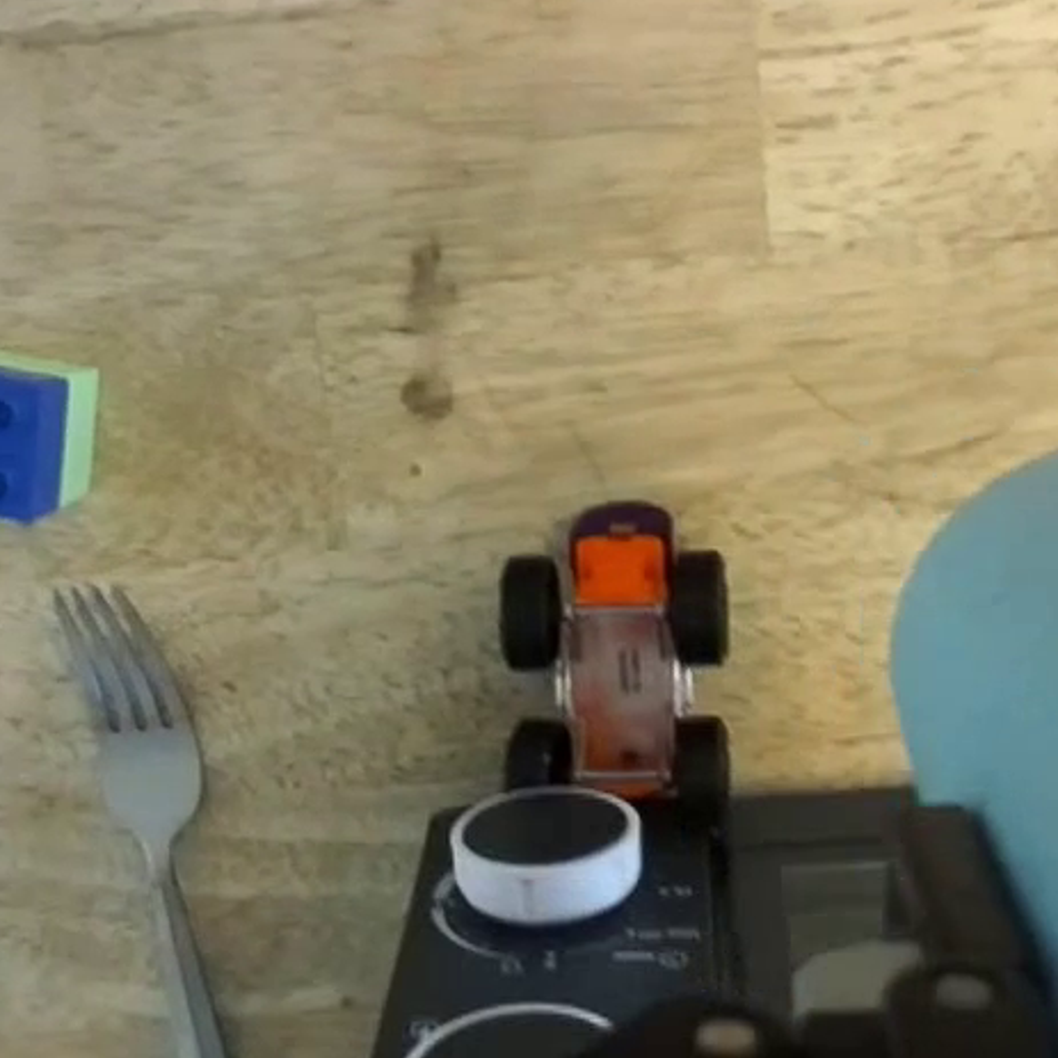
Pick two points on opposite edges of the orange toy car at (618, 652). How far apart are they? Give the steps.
True size ≈ 5.2 cm
Endpoints: (503, 652), (725, 652)
Size in the image = 725 - 503 = 222 px
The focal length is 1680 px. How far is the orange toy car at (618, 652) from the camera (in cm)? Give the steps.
Depth = focal length · true size / size in the image = 1680 · 5.2 / 222 = 39.4 cm
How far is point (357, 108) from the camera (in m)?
0.390
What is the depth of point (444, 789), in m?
0.439
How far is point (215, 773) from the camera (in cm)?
43.7
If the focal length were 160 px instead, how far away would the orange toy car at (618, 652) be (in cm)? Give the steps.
Depth = focal length · true size / size in the image = 160 · 5.2 / 222 = 3.7 cm
